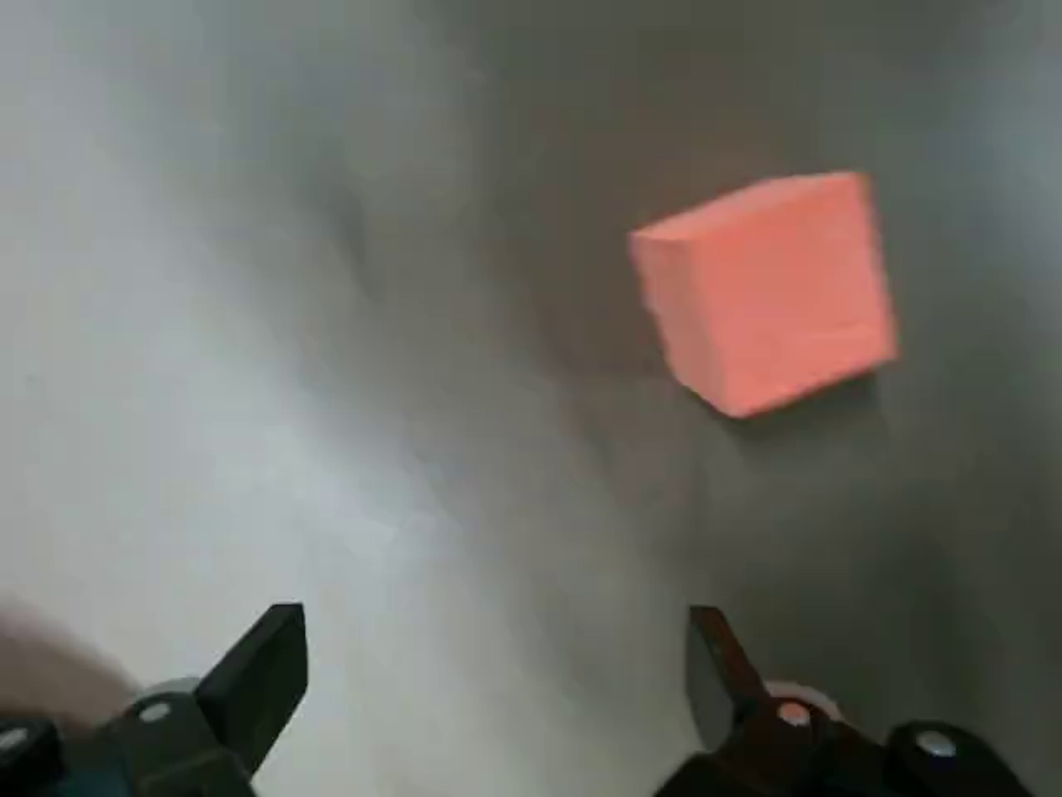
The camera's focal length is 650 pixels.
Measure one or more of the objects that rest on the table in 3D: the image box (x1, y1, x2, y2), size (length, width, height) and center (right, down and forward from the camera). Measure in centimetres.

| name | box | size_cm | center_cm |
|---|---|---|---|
| orange cube | [631, 173, 896, 417] | [6.7, 6.6, 6.1] | [8.0, -4.1, 23.6] |

